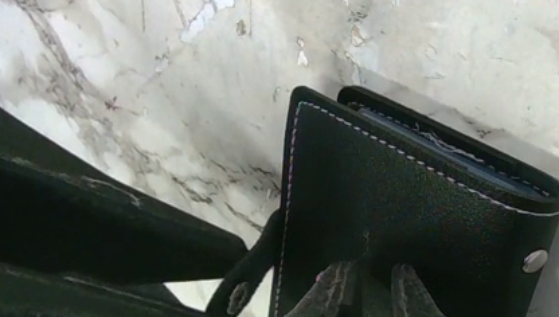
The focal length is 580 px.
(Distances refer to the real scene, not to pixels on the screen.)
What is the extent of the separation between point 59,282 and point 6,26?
0.948 ft

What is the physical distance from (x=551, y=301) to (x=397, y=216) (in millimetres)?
43

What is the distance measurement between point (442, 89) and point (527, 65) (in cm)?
2.4

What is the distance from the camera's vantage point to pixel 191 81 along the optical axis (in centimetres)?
23.5

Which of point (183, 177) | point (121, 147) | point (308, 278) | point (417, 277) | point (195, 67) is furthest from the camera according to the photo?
point (121, 147)

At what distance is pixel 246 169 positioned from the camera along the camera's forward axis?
0.219 m

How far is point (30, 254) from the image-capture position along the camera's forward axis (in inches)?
6.68

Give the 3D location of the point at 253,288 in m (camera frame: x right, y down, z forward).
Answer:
(-0.007, 0.037, 0.168)

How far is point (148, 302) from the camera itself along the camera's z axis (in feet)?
0.462

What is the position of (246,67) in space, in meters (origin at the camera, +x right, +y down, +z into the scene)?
(-0.010, -0.030, 0.206)

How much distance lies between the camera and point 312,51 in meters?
0.178

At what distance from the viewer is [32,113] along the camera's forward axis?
15.20 inches

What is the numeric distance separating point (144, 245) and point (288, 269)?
0.042 metres

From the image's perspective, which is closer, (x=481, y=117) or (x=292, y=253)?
(x=481, y=117)

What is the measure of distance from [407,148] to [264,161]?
83 millimetres

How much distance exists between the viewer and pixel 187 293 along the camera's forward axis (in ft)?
0.914

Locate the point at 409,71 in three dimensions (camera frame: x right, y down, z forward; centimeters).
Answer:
(3.4, -2.3, 15.0)

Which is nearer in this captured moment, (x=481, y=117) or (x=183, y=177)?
(x=481, y=117)

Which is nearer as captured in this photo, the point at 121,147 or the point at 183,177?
the point at 183,177

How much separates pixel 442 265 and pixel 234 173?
10.9cm

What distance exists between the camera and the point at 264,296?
230 millimetres

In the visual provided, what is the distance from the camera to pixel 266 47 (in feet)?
0.638

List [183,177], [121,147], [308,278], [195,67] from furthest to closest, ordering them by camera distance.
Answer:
[121,147]
[183,177]
[195,67]
[308,278]
